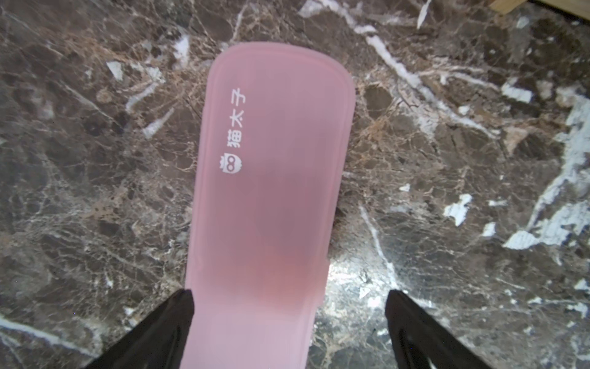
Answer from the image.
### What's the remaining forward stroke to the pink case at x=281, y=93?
Something like 4.7 cm.

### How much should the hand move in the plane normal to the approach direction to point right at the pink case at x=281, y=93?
Go 0.3 cm left and 8.0 cm up.

